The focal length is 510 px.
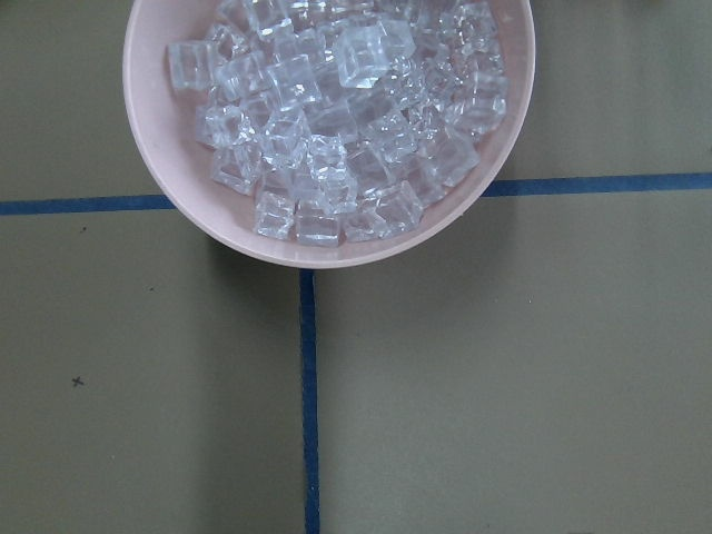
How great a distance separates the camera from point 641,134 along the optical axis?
0.331 metres

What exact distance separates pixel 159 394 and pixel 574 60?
0.360 m

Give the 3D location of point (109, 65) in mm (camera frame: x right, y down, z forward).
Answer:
(-176, -143, 365)

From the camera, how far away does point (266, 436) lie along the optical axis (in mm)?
353

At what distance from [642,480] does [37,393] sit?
418 mm

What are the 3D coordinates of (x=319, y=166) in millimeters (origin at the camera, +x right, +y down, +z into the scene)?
(-21, -55, 288)

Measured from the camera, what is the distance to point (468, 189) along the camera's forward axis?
261 mm

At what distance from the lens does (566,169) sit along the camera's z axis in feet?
1.101

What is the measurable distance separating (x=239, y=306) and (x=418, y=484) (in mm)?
170

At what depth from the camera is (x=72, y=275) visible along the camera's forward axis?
367mm

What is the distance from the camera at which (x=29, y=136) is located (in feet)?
1.216

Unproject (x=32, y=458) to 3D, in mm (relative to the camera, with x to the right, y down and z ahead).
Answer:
(-233, 139, 368)

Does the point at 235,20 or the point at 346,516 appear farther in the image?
the point at 346,516

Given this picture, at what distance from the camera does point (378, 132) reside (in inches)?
11.26

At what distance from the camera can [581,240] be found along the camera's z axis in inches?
13.17

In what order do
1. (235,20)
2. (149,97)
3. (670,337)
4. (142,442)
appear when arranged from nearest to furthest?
(149,97)
(235,20)
(670,337)
(142,442)

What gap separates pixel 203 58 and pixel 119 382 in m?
0.227

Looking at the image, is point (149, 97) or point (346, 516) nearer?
point (149, 97)

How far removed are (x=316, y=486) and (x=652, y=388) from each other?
23.0cm

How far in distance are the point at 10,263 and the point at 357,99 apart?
0.281 meters

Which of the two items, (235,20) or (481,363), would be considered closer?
(235,20)

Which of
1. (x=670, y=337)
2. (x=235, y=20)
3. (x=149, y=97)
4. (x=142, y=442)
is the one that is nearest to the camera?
(x=149, y=97)

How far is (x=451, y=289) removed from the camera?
13.45 inches
